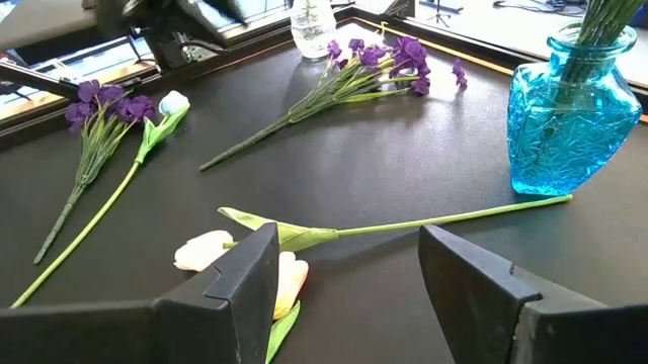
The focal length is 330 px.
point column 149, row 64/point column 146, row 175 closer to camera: point column 146, row 175
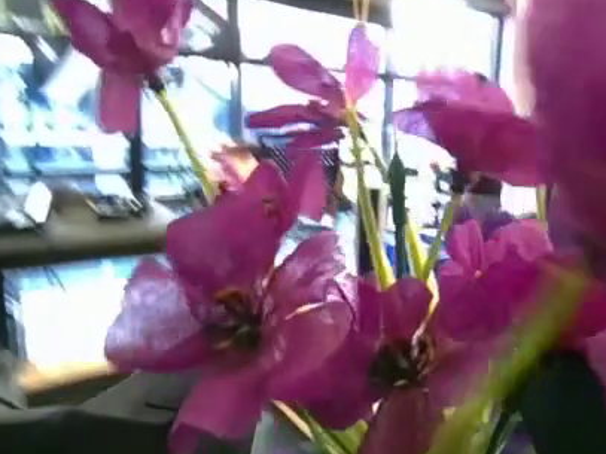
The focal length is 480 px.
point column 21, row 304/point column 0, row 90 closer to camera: point column 21, row 304
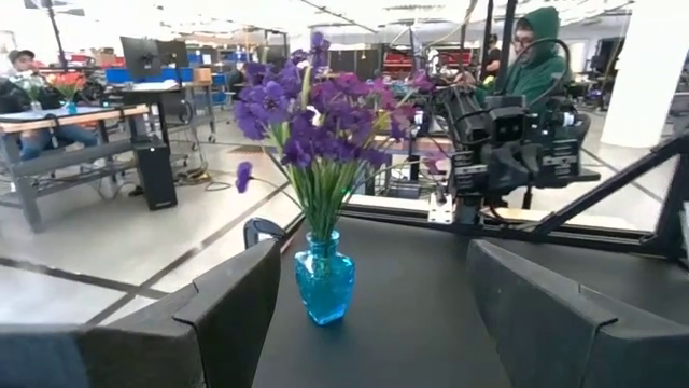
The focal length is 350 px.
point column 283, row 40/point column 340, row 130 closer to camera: point column 340, row 130
